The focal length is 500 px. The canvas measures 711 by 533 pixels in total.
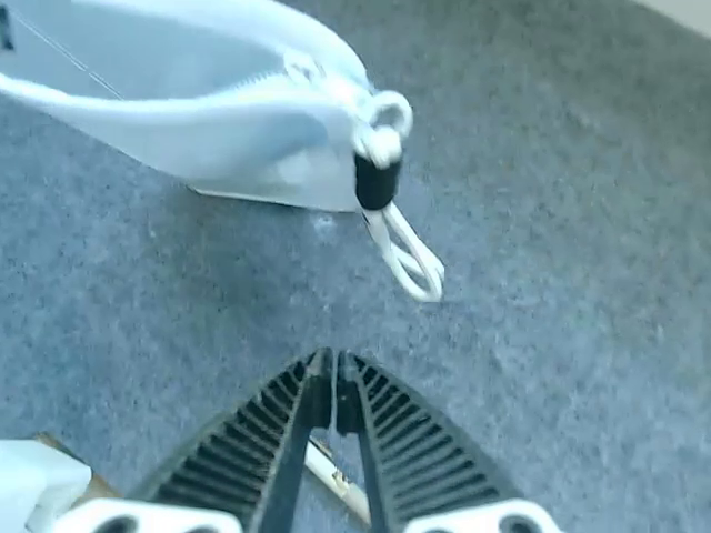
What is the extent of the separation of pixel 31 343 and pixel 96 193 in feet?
0.35

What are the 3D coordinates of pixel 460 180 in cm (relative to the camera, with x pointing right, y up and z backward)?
(6.4, 6.1, -35.2)

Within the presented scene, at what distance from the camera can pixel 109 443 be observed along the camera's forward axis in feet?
0.96

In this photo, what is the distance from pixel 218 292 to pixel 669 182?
31.8cm

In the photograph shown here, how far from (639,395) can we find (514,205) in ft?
0.46

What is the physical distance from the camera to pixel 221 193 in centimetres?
34.6

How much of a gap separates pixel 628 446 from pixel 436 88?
27.4 cm

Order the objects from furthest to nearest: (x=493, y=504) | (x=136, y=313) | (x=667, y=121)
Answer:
(x=667, y=121), (x=136, y=313), (x=493, y=504)

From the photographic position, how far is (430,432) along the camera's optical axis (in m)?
0.10

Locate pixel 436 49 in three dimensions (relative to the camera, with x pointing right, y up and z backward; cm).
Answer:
(5.2, 17.0, -39.2)

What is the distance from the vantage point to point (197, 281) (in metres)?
0.33

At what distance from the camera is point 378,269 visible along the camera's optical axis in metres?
0.33

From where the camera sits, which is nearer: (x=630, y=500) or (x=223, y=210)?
(x=630, y=500)

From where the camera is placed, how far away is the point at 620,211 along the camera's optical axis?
344 millimetres

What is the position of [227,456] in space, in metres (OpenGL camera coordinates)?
(-0.025, -0.034, -0.089)

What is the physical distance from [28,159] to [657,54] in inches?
18.83

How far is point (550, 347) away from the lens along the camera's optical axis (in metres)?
0.31

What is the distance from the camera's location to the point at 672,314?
318 millimetres

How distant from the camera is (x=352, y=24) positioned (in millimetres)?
402

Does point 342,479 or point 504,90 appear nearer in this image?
point 342,479

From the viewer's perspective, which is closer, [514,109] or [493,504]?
[493,504]

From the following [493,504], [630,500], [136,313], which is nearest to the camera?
[493,504]

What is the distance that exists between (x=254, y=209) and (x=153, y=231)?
69 mm
